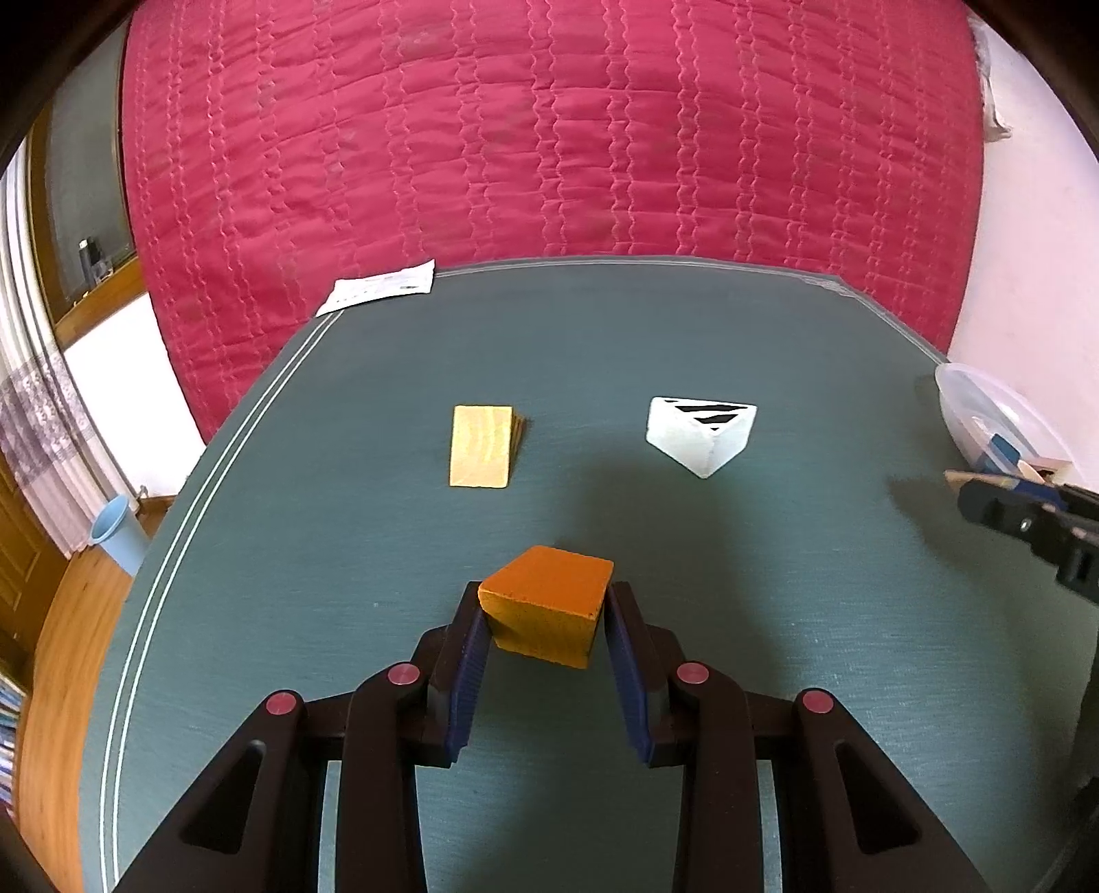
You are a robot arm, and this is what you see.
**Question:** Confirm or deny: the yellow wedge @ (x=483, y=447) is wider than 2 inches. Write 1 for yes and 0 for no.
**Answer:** 0

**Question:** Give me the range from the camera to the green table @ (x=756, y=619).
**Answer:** 5.9 inches

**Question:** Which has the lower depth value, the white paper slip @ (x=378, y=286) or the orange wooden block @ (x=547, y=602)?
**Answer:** the orange wooden block

